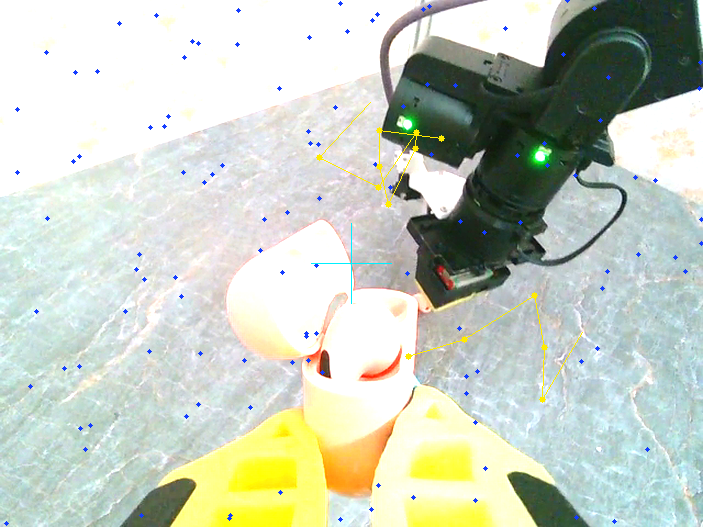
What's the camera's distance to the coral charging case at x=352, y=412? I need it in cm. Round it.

About 8 centimeters

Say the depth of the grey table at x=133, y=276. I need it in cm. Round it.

About 44 centimeters

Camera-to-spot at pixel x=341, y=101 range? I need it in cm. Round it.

About 73 centimeters

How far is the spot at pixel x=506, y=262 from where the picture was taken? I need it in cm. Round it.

About 34 centimeters

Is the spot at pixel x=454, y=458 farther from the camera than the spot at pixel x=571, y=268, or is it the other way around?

The spot at pixel x=571, y=268

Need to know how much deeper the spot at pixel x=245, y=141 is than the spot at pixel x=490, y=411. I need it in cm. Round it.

About 26 centimeters

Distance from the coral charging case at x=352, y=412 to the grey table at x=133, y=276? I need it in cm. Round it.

About 43 centimeters

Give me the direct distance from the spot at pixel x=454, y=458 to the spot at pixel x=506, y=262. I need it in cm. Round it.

About 29 centimeters

